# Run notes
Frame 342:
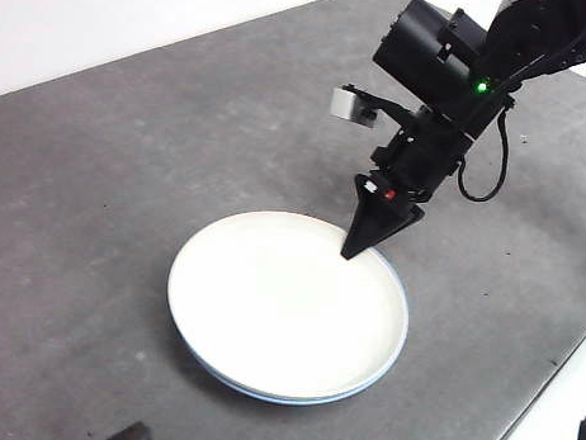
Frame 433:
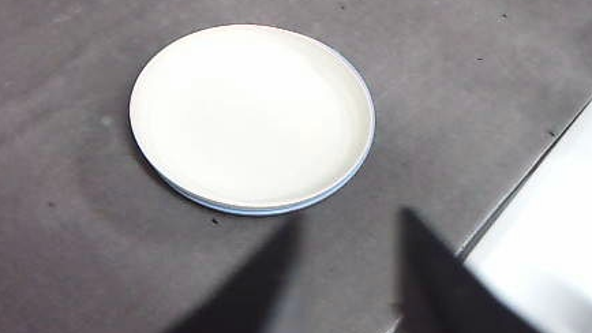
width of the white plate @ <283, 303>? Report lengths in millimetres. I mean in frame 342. 222
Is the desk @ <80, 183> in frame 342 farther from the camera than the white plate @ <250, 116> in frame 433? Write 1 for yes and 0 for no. 1
